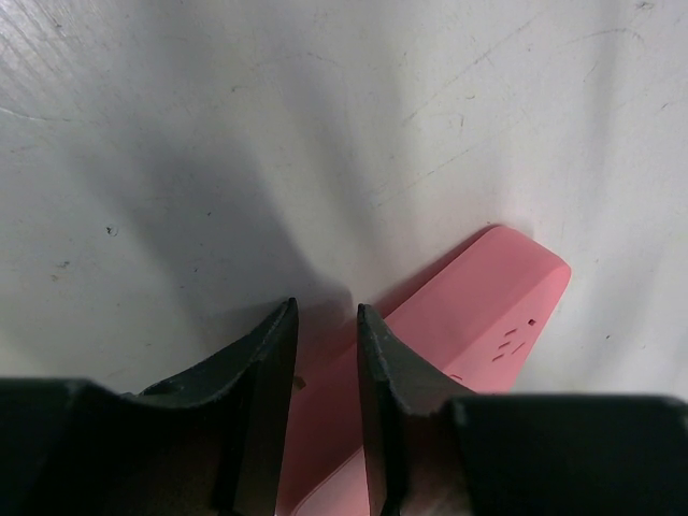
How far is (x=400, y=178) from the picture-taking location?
5.48 inches

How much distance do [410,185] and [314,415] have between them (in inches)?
3.27

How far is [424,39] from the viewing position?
0.116 m

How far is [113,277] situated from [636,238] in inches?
9.63

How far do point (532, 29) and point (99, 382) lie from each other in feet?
0.581

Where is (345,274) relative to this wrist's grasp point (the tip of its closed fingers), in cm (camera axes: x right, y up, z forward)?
(0.7, 1.3, 0.4)

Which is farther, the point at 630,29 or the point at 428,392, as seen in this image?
the point at 630,29

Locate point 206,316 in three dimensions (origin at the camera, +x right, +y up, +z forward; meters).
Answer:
(-0.045, -0.018, 0.139)

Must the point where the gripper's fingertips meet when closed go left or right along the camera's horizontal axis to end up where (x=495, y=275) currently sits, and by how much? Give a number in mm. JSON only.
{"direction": "right", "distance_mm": 61}

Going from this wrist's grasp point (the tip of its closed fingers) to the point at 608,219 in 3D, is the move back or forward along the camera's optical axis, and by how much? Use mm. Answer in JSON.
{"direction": "forward", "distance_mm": 52}

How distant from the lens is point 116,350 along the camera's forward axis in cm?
13.2

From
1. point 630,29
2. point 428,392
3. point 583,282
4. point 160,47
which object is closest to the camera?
point 428,392

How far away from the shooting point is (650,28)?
14.6cm

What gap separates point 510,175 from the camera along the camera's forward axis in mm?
158

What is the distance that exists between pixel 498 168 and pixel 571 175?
0.138ft

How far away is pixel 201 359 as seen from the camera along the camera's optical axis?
0.485ft

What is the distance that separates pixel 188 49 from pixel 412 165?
0.074 metres

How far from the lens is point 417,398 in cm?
7.0

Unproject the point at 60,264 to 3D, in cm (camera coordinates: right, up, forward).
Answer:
(-7.5, -0.1, 11.1)

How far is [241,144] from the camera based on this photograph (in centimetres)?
11.2

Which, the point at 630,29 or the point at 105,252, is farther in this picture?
the point at 630,29

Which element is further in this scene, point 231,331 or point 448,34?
point 231,331

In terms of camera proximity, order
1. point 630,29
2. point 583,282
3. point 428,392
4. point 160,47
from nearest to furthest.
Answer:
point 428,392, point 160,47, point 630,29, point 583,282

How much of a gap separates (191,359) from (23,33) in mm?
102

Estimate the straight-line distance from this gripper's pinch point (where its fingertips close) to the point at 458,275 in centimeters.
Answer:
5.2

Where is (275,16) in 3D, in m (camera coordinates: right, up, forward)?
(-0.016, 0.058, 0.099)

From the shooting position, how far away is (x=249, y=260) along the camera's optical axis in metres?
0.133
